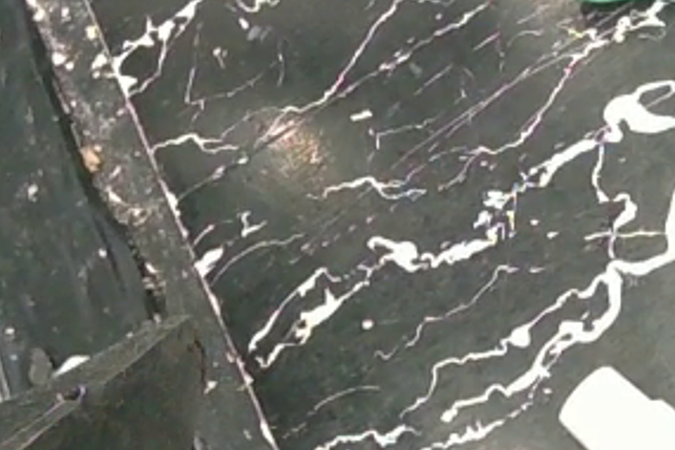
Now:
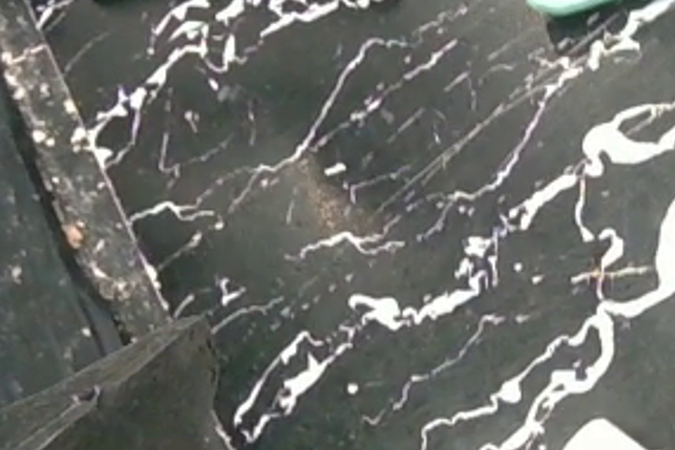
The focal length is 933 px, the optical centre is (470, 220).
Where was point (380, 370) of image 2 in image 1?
[395, 309]
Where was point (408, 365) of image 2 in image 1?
[423, 306]
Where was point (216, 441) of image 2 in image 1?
[227, 368]
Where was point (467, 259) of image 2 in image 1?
[486, 211]
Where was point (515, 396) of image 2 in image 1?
[524, 342]
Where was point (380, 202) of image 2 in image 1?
[404, 150]
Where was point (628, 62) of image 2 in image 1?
[652, 39]
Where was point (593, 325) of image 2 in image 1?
[602, 281]
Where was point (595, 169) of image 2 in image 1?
[614, 136]
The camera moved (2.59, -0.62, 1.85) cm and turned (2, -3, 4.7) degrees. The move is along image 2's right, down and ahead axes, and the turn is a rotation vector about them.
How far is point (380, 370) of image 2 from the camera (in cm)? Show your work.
In image 1: (395, 309)
Lens distortion: small
Corrected for the turn = (395, 309) rotated by (-2, 3, -4.7) degrees = (453, 346)
Shift in x = 453 - 380 = 73 px
Pixels from centre = 453 - 470 = -17 px
Depth = (focal length · move right - pixels from centre · move ahead) / shift = (933 · 2.59 - (-17) · 1.85) / 73 = (2416.47 - (-31.45)) / 73 = 2447.92 / 73 = 33.5 cm
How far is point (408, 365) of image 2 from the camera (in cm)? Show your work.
In image 1: (423, 306)
Lens distortion: small
Corrected for the turn = (423, 306) rotated by (-2, 3, -4.7) degrees = (480, 340)
Shift in x = 480 - 408 = 72 px
Pixels from centre = 480 - 470 = 10 px
Depth = (focal length · move right - pixels from centre · move ahead) / shift = (933 · 2.59 - 10 · 1.85) / 72 = (2416.47 - 18.5) / 72 = 2397.97 / 72 = 33.3 cm
